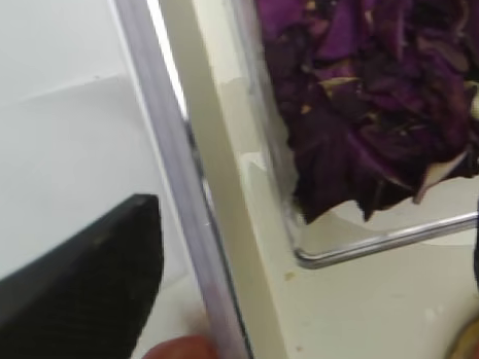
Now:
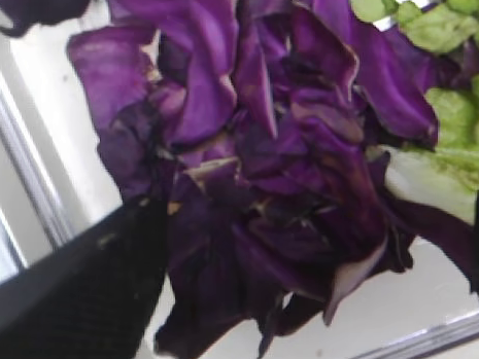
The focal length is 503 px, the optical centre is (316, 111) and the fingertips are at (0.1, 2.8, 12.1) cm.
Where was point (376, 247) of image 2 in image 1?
[459, 153]
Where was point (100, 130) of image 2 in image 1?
[267, 40]
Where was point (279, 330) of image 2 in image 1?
[379, 206]
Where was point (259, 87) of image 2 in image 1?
[394, 23]
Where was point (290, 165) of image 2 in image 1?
[400, 88]
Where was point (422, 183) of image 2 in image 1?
out of view
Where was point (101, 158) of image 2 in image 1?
[266, 63]
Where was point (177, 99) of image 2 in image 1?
[320, 27]
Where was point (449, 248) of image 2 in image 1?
out of view
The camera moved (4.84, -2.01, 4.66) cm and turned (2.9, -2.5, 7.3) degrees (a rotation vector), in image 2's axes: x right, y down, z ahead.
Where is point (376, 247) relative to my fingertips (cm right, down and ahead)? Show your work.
Same point in image 1: (459, 153)
Lens distortion: small
Without the rotation = (459, 153) rotated by (-2.9, 2.5, -7.3) degrees = (490, 159)
Parallax in x = 490 - 376 = 114 px
Pixels from centre = 490 - 316 = 174 px
Depth = (focal length · move right - pixels from centre · move ahead) / parallax = (503 · 4.84 - 174 · 4.66) / 114 = (2434.52 - 810.84) / 114 = 1623.68 / 114 = 14.2 cm
Right of the camera = (x - centre x) · depth / focal length = (376 - 316) · 14.2 / 503 = 1.7 cm
Down from the camera = (y - centre y) · depth / focal length = (247 - 111) · 14.2 / 503 = 3.8 cm
From the fingertips = (right, down, depth) - fingertips = (1.7, 3.8, 14.2) - (0.1, 2.8, 12.1) = (1.6, 1.0, 2.1) cm
Between the fingers? no
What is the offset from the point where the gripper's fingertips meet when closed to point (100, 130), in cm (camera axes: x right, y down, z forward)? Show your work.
Same point in image 1: (267, 40)
Lens distortion: small
Without the rotation = (267, 40) rotated by (-2.9, 2.5, -7.3) degrees = (282, 71)
Parallax in x = 282 - 100 = 182 px
Pixels from centre = 282 - 316 = -34 px
Depth = (focal length · move right - pixels from centre · move ahead) / parallax = (503 · 4.84 - (-34) · 4.66) / 182 = (2434.52 - (-158.44)) / 182 = 2592.96 / 182 = 14.2 cm
Right of the camera = (x - centre x) · depth / focal length = (100 - 316) · 14.2 / 503 = -6.1 cm
Down from the camera = (y - centre y) · depth / focal length = (130 - 111) · 14.2 / 503 = 0.5 cm
From the fingertips = (right, down, depth) - fingertips = (-6.1, 0.5, 14.2) - (0.1, 2.8, 12.1) = (-6.2, -2.3, 2.1) cm
Between the fingers? no
